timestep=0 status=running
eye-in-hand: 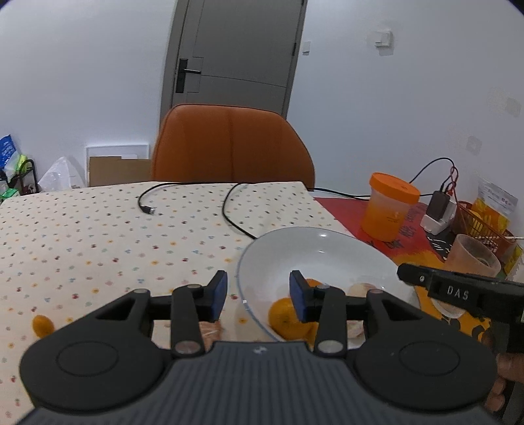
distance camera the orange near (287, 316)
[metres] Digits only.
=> 0.181
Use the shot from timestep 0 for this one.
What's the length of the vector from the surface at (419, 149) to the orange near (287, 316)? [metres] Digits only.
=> 0.837
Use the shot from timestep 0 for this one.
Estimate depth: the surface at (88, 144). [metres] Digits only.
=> 1.243
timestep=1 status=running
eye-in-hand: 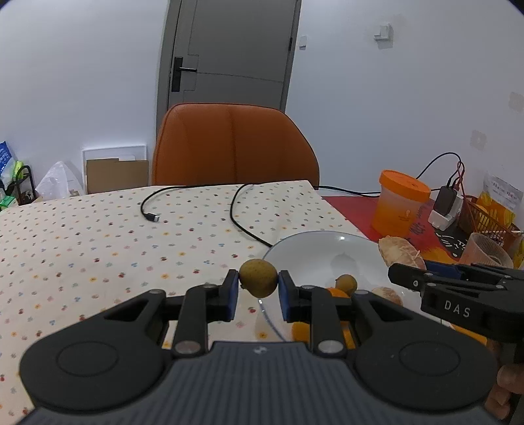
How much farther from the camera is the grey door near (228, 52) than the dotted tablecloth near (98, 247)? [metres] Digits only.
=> 1.001
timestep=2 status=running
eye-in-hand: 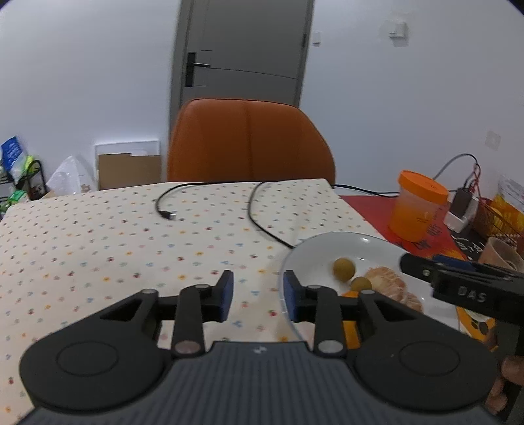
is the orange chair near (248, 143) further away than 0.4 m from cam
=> yes
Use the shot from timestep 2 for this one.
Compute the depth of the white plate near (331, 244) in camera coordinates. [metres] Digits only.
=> 0.276
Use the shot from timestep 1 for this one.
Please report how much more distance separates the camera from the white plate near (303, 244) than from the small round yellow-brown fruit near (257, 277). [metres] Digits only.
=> 0.147
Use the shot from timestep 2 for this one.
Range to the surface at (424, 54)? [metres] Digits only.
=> 0.598
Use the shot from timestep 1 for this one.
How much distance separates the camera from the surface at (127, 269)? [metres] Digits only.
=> 0.242
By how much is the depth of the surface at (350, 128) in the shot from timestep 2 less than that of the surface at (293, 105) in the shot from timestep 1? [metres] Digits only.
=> 0.370
